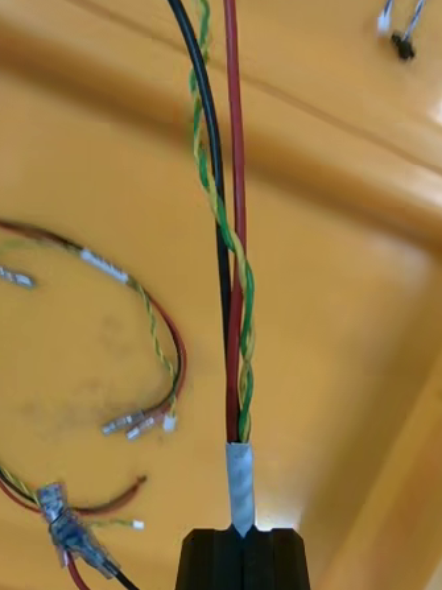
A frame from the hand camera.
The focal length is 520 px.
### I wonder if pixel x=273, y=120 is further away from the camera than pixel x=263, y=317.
no

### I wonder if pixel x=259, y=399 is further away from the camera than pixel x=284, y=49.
yes

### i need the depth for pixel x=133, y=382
approximately 0.267 m

